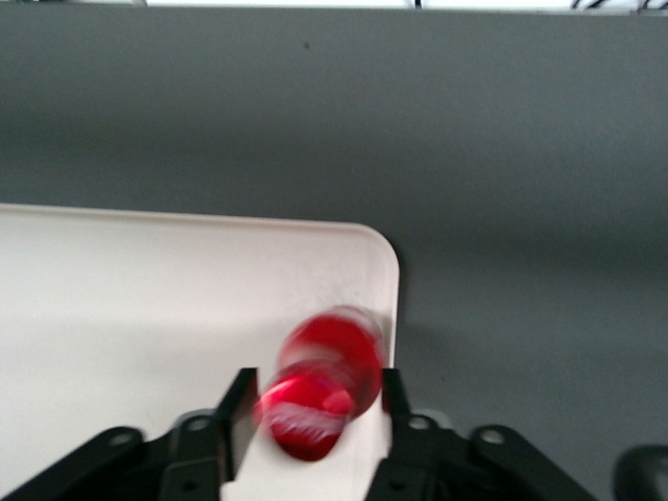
(1) Camera-to-bottle at pixel (321, 382) range? In cm, please. No need to be exact.
Solution: 13 cm.
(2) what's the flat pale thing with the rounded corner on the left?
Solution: It's a white tray with a raised rim.
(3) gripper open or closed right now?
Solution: Open, fingers apart
(4) Give me the depth of the surface at (195, 93). In cm, please. No need to be exact.
Solution: 33 cm from the camera.
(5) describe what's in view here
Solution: A shiny red, bottle-like item sits between two black gripper fingers, over the right side of a white tray with a rounded corner. The tray is against a plain dark grey background, with a thin bright strip along the top of the frame. The red item is a bit blurry.
